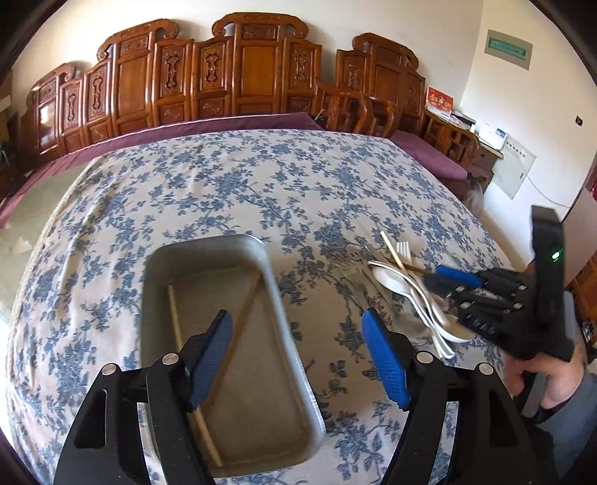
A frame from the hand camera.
Judging from the image, how far is the surface at column 238, row 265 from the surface at column 373, row 203 (m)? Round it. Format: JSON
Answer:
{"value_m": 0.27}
Checking: how far is the surface at column 325, row 228 from my camera right now (m)? Round it. Format: JSON
Answer:
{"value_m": 0.33}
What depth does the camera see the surface at column 238, row 265 at (m)? Round it. Format: JSON
Answer:
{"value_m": 0.25}
Please estimate how far the surface at column 325, row 228 lies from the surface at column 144, row 144. Use m. Round it. Format: JSON
Answer:
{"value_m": 0.57}
Please compute the straight-line distance between the surface at column 265, row 303 and the surface at column 368, row 190. Use m. Round it. Format: JSON
Answer:
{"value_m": 0.31}
